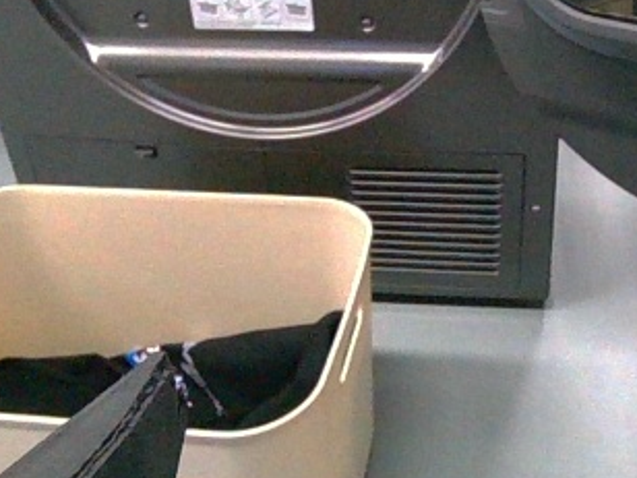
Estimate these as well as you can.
The z-distance from the camera to the surface at (458, 94) is seven hundred sixty millimetres.
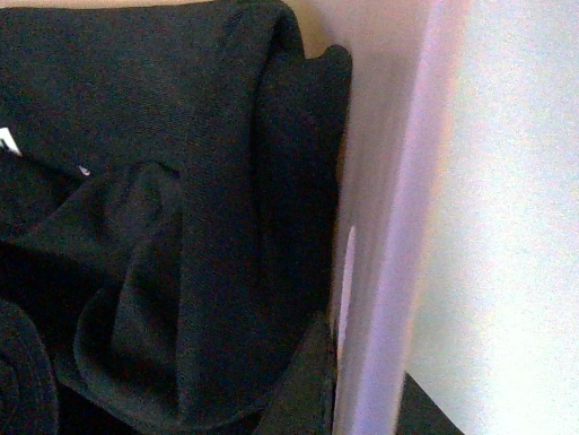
The z-distance from the camera to the clothes @ (155, 170) is one hundred eighty-nine millimetres.
